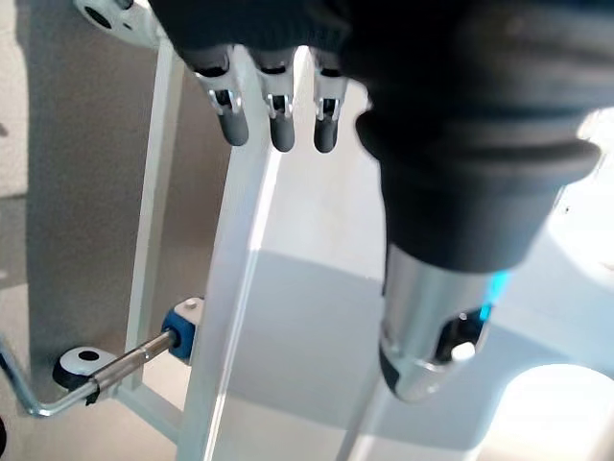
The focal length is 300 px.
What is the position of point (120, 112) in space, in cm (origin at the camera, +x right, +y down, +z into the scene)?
(-33.0, -22.8, 51.1)

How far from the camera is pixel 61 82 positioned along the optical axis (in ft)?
1.399

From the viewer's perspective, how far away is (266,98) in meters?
0.165

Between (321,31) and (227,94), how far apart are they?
0.300ft

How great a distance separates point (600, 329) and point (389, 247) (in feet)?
0.567

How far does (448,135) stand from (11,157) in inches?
22.70

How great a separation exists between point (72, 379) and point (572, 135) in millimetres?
730

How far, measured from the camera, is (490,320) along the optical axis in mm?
185

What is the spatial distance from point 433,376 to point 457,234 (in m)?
0.049

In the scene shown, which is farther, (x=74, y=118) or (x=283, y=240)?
(x=74, y=118)

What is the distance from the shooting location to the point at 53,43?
1.320 feet

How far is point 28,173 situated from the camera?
431mm

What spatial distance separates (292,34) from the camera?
0.213 feet

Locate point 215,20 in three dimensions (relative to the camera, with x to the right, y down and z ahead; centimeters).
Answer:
(-2.3, -5.3, 7.0)

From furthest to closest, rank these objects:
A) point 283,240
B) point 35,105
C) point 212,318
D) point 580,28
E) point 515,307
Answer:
point 35,105 > point 212,318 > point 283,240 > point 515,307 > point 580,28

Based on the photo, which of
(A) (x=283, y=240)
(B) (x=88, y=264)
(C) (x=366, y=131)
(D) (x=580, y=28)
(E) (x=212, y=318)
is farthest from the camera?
(B) (x=88, y=264)

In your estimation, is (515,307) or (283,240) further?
(283,240)

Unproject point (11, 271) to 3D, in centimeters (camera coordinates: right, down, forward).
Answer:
(-46.2, 3.8, 45.3)

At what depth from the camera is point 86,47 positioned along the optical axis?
437 mm

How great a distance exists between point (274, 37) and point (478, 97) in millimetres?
47

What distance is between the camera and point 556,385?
0.180 meters

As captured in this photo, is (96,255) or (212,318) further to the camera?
(96,255)

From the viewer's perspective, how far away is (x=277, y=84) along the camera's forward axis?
15.6 centimetres
